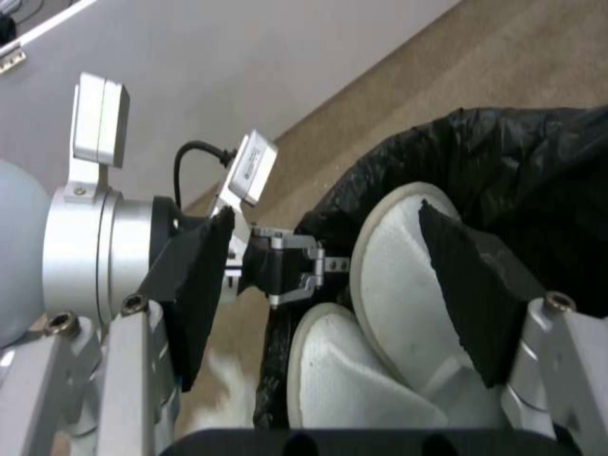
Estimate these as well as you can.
**Question:** camera to the spot at pixel [148, 139] distance pls
Tell me briefly.
**Answer:** 26.3 in or so.

**Question:** which of the spot at pixel [113, 73] and the spot at pixel [353, 113] does the camera see from farther away
Tell me briefly.
**Answer:** the spot at pixel [353, 113]

**Question:** Work out how far the spot at pixel [327, 51] is from the camera's viewpoint. Tell me briefly.
**Answer:** Around 30.8 in.

**Question:** How far away from the viewer does the spot at pixel [361, 97] sit? Tell me briefly.
**Answer:** That's 34.2 in.

**Question:** What's the depth of the spot at pixel [253, 71] in this frame? Tell me briefly.
**Answer:** The spot at pixel [253, 71] sits about 28.0 in away.

**Question:** Compute the norm of the vector from the spot at pixel [237, 311] to the spot at pixel [113, 73]. Tell me briefly.
**Answer:** My estimate is 16.9 in.

